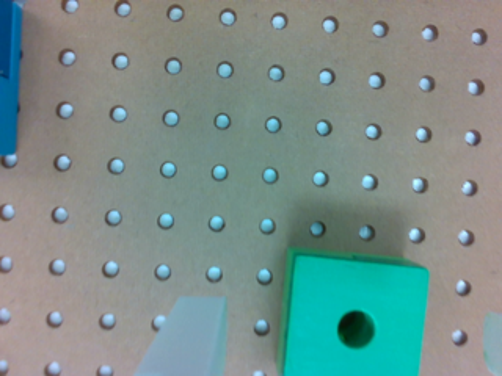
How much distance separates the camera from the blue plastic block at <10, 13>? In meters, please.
0.220
